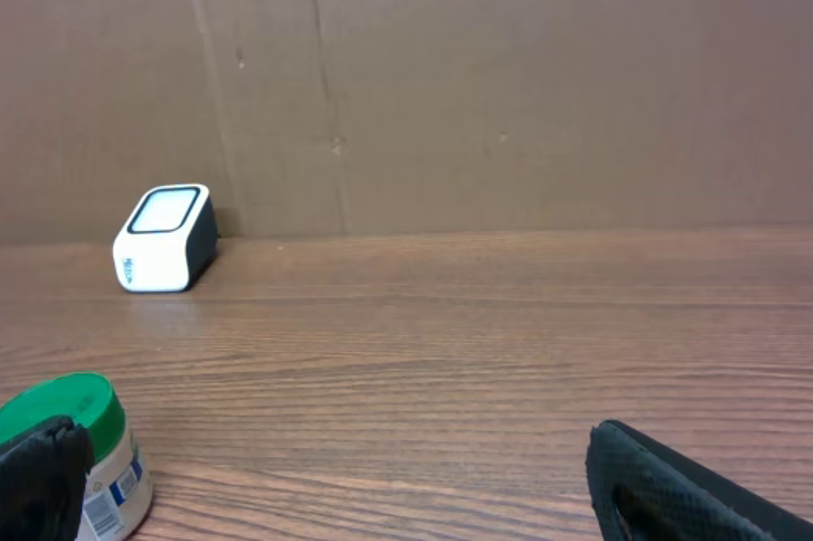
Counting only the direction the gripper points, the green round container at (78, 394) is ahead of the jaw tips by 0.149 m.
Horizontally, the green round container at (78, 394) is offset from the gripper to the left.
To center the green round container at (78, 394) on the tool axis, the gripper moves 0.150 m to the left and 0.112 m down.
